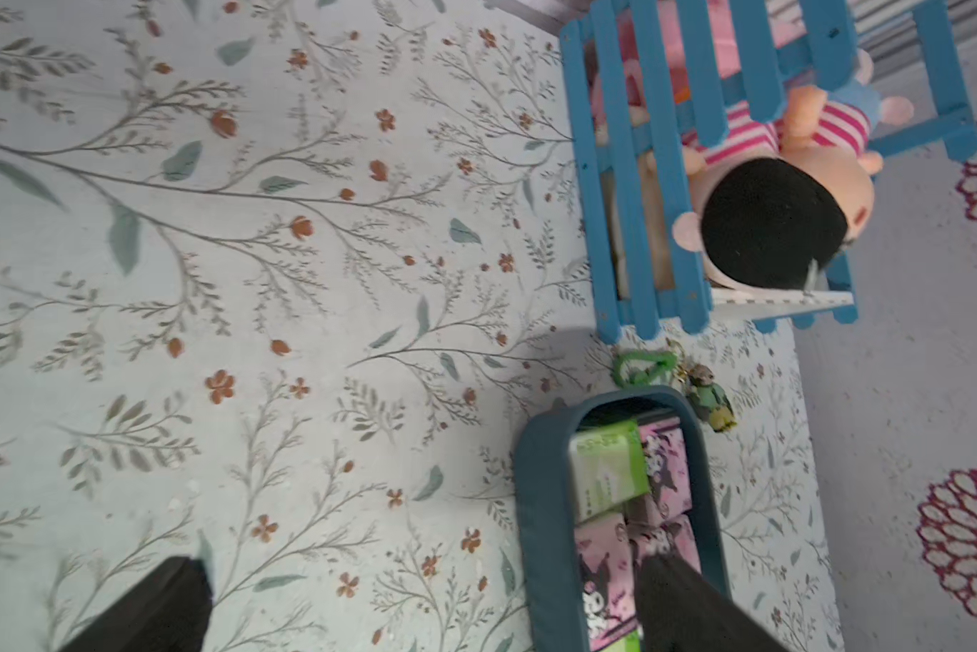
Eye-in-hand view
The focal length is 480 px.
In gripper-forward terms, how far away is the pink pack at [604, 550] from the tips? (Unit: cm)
15.6
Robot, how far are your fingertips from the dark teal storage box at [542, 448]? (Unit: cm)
26.1
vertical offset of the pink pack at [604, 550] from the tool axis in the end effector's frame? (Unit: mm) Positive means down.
192
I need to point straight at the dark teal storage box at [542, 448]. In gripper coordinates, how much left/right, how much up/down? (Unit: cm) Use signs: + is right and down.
(7.6, 14.9)
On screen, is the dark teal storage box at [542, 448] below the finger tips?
no
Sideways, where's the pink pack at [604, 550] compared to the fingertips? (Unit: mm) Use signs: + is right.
114
